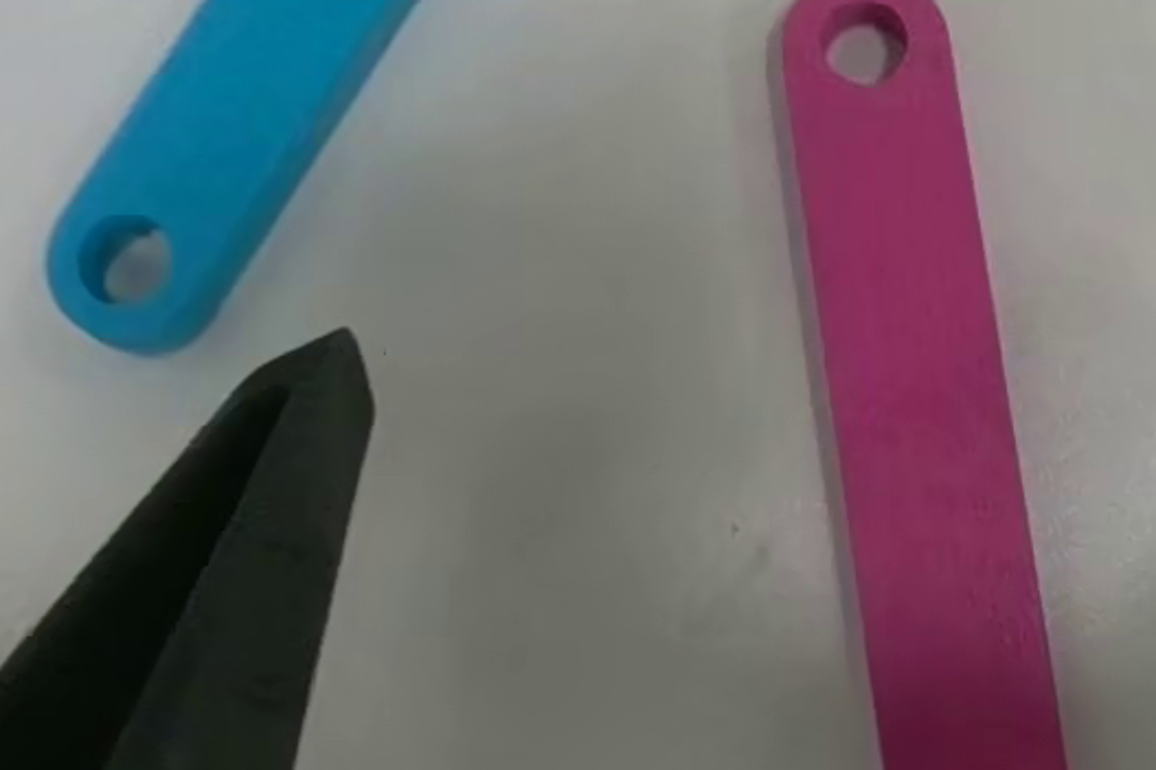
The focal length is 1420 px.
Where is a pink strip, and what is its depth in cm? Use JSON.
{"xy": [926, 450], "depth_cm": 14.8}
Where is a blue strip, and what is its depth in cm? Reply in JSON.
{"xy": [205, 161], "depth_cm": 15.3}
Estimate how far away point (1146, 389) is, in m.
0.153
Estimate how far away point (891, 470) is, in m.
0.147
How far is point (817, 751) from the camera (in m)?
0.149
